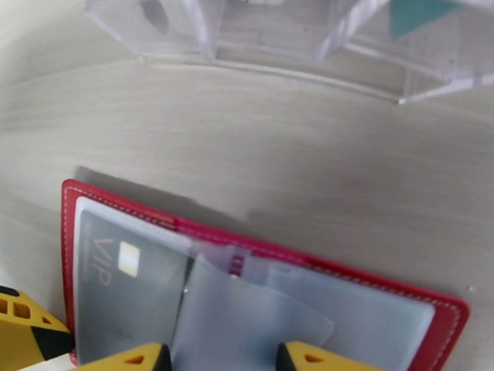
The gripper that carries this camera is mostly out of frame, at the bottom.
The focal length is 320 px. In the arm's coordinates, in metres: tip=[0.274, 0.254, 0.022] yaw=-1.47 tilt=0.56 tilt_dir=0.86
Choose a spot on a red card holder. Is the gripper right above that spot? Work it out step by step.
Red card holder: pixel (451, 315)
Spot straight below the gripper: (239, 354)
Error right in the image ≈ 0.068 m
Error up in the image ≈ 0.014 m
Image right, in the arm's axes = (cos(yaw), sin(yaw)) = (cos(-1.47), sin(-1.47)) = (0.101, -0.995)
Image up, in the arm's axes = (-sin(yaw), cos(yaw)) = (0.995, 0.101)
Move = error right × image right + error up × image up = 0.068 × (0.101, -0.995) + 0.014 × (0.995, 0.101) = (0.021, -0.066) m
Goal = tip + move = (0.274, 0.254) + (0.021, -0.066) = (0.295, 0.188) m
Distance to move = √(0.021² + (-0.066)²) = 0.069 m
Lined up (within 0.02 m)? 0.069 ≥ 0.02, so no
